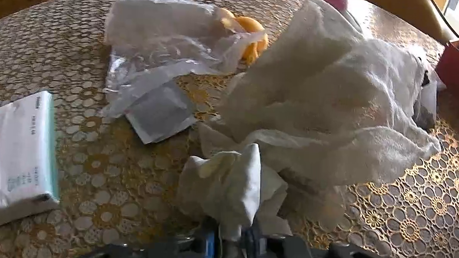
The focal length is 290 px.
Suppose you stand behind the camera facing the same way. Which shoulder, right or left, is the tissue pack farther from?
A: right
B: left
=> A
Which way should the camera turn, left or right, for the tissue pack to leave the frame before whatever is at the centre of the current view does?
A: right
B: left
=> A
